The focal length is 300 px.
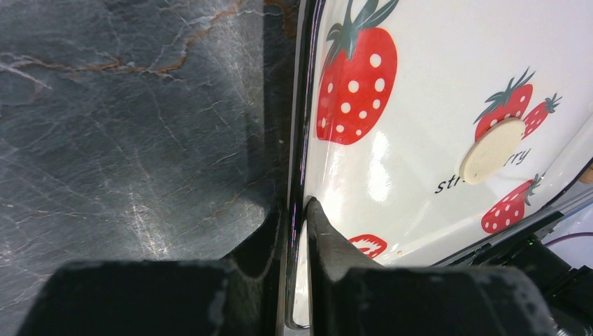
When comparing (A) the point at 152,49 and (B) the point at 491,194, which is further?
(B) the point at 491,194

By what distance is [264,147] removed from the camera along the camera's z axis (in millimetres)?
123

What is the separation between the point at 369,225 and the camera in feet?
0.66

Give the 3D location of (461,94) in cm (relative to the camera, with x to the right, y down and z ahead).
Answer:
(8.5, -4.0, 15.9)

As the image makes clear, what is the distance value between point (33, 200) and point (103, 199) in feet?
0.06

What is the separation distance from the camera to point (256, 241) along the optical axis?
0.09 meters

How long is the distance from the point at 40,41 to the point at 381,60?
107mm

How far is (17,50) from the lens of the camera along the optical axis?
0.07m

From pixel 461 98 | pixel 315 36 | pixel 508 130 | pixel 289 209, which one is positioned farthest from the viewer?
pixel 508 130

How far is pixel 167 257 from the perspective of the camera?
13.7 centimetres

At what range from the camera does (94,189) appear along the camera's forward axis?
0.10 metres

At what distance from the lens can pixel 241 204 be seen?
13.7 centimetres

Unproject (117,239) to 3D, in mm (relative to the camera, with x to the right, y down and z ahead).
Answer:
(-72, 27, 118)

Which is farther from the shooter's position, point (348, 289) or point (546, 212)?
point (546, 212)

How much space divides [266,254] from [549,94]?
0.23m

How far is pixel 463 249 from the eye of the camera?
1.125 ft

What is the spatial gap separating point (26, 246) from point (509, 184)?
1.099 ft

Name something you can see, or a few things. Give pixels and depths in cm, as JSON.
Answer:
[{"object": "tray", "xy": [433, 55], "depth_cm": 13.2}]
